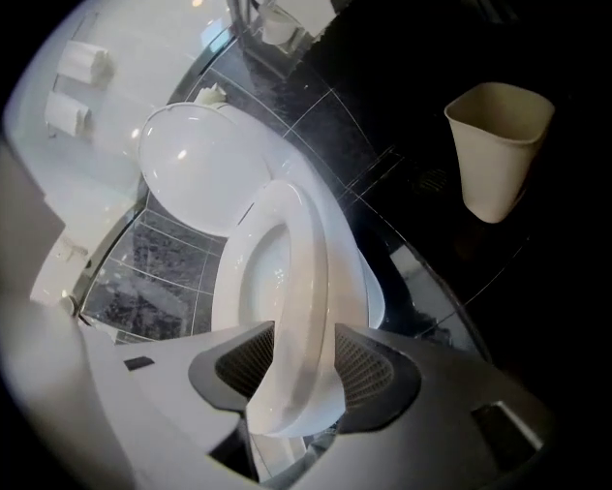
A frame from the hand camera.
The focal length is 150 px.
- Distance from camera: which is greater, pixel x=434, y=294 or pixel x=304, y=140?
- pixel x=304, y=140
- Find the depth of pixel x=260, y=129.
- around 34.3cm
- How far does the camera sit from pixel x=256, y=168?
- around 35.1cm
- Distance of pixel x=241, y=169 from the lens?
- around 34.9cm
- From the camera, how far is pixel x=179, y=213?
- around 39.0cm
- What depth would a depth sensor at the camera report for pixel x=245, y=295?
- around 34.9cm
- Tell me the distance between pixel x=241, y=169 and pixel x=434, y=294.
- around 63.7cm
